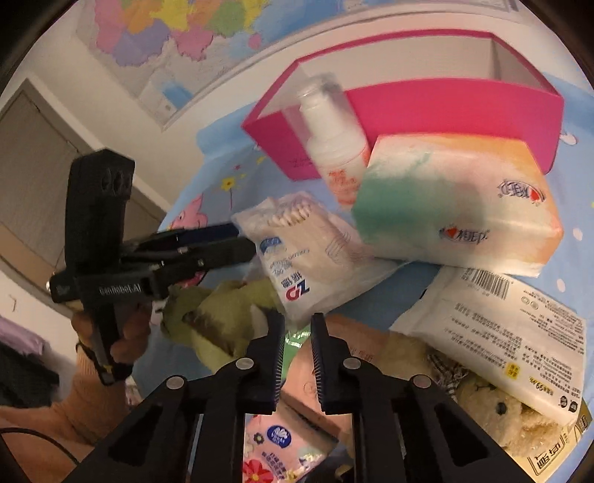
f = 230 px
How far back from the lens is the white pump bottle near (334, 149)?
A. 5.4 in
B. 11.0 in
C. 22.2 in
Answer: A. 5.4 in
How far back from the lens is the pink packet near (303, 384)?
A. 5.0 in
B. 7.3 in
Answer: A. 5.0 in
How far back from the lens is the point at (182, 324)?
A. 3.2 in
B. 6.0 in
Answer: B. 6.0 in
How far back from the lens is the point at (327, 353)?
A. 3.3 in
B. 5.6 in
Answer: A. 3.3 in
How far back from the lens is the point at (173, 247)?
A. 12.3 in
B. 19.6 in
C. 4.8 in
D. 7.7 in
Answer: D. 7.7 in
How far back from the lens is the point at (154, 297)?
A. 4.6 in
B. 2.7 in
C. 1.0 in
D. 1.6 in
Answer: A. 4.6 in
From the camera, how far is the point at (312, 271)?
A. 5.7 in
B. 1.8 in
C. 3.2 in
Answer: A. 5.7 in
